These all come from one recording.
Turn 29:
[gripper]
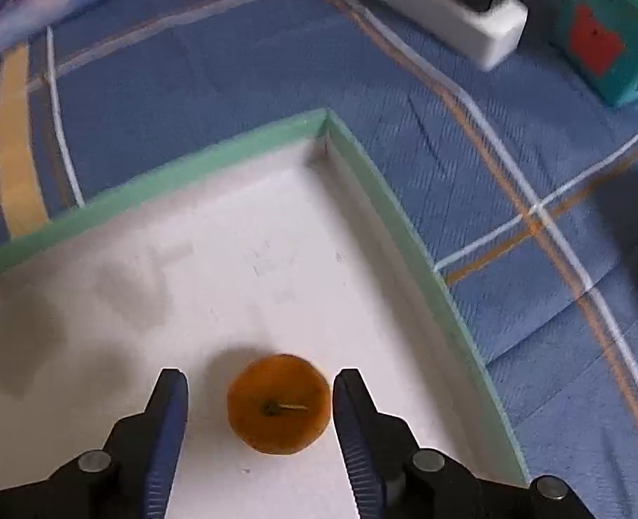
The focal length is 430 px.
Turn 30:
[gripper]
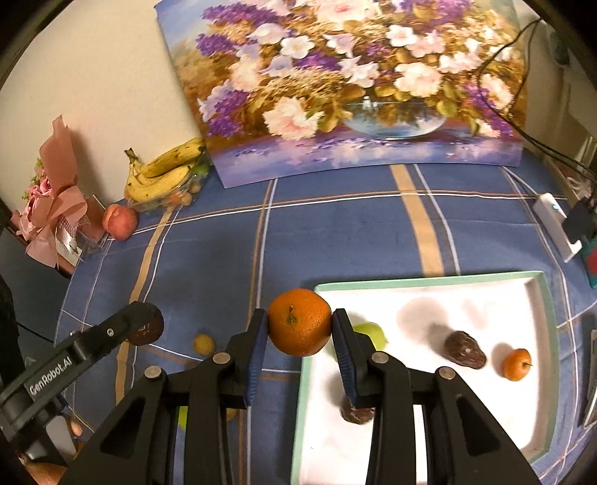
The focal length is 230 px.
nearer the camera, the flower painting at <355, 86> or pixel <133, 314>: pixel <133, 314>
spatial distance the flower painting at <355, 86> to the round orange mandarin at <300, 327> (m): 0.31
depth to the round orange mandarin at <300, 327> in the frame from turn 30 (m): 0.11
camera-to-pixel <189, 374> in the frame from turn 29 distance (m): 0.16
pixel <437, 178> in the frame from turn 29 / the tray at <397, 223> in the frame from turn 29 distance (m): 0.05
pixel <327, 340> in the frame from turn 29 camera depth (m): 0.17
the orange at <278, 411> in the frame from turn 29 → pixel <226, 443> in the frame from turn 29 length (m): 0.04
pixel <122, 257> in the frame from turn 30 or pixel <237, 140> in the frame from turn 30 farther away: pixel <122, 257> in the frame from turn 30
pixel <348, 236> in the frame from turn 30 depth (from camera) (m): 0.27
